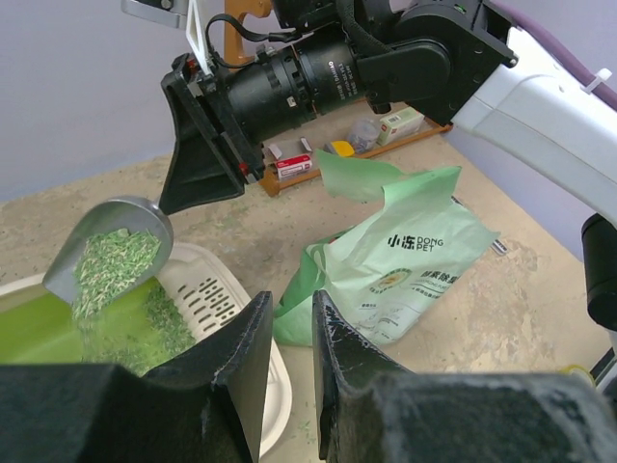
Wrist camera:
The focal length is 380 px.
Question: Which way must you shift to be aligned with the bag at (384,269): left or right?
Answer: Right

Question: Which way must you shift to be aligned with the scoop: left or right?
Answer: Left

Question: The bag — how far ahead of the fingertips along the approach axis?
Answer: 14.5 centimeters

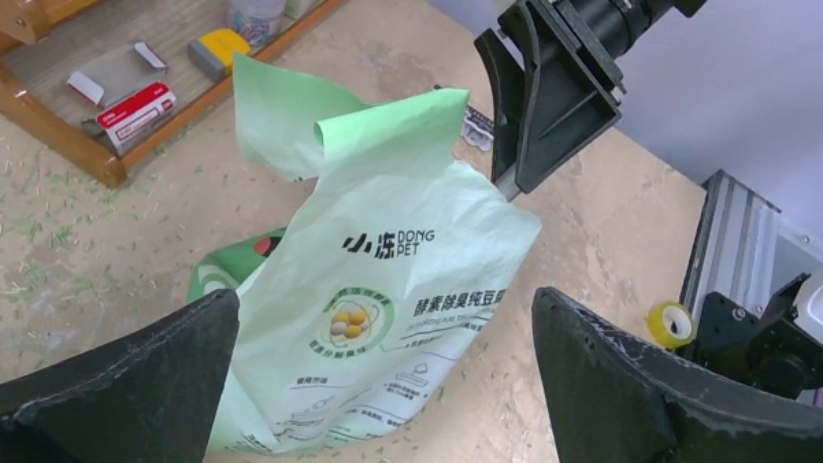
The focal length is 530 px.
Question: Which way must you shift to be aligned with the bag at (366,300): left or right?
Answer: Left

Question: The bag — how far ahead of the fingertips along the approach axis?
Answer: 7.0 centimeters

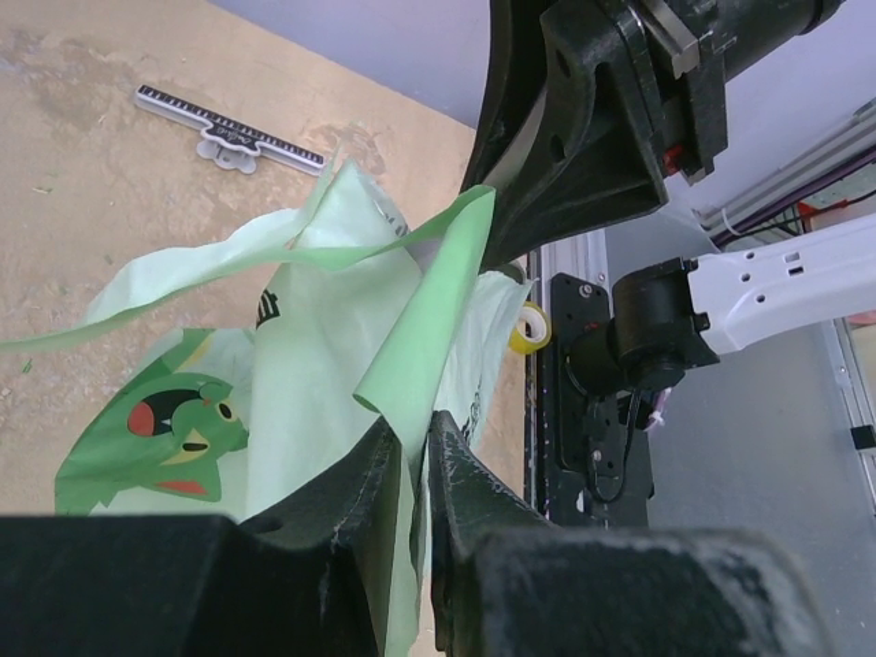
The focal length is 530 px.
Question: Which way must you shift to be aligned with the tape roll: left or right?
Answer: Right

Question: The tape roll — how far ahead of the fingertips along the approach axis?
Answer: 24.3 centimeters

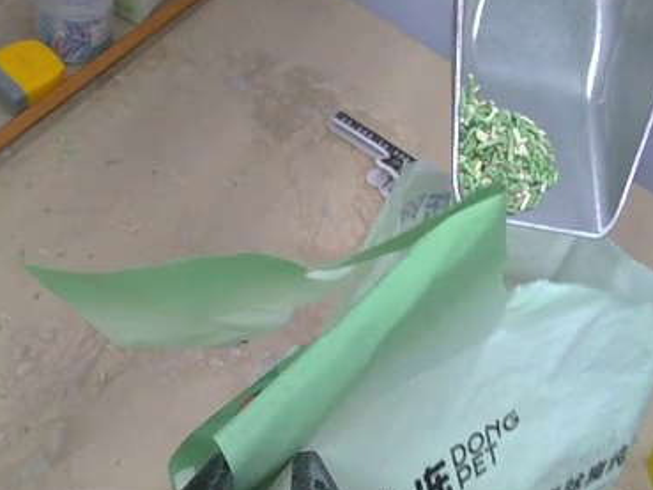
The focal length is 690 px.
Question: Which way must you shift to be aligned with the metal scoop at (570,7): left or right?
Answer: Right

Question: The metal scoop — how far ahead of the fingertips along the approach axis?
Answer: 17.7 centimeters

